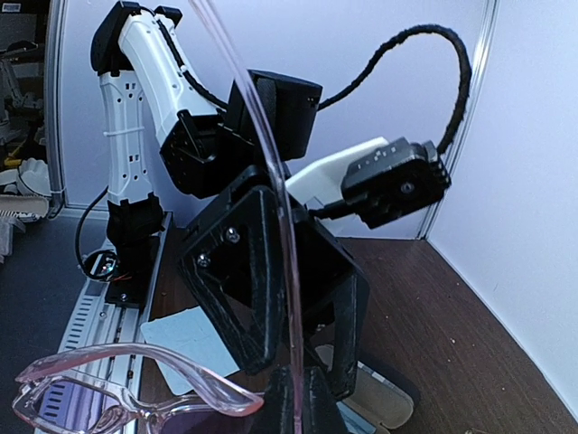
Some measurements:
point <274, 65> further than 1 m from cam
no
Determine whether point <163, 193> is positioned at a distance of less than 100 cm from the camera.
yes
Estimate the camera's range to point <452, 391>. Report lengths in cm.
The depth is 38.7 cm.
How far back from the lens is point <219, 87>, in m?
Roughly 0.591 m from the viewpoint.
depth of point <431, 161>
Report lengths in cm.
13.6 cm from the camera.
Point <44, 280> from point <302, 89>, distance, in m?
Straight line: 0.527 m.
